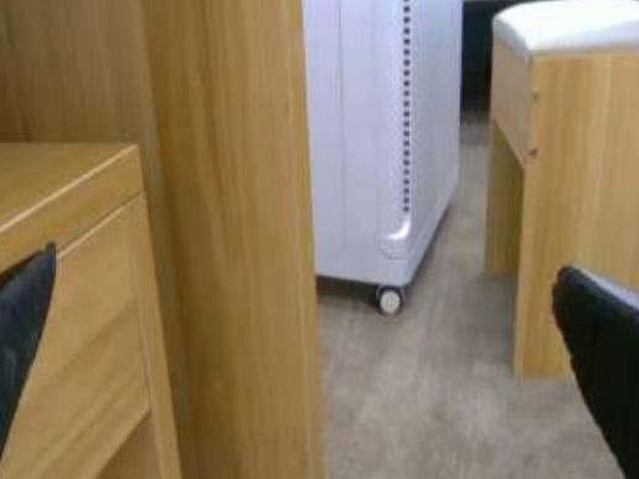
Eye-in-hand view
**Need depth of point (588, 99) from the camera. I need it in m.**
0.939 m

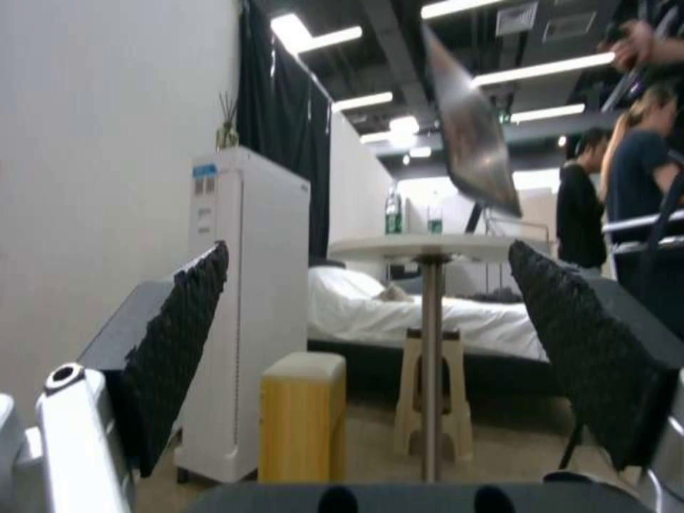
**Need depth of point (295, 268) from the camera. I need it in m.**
1.713 m

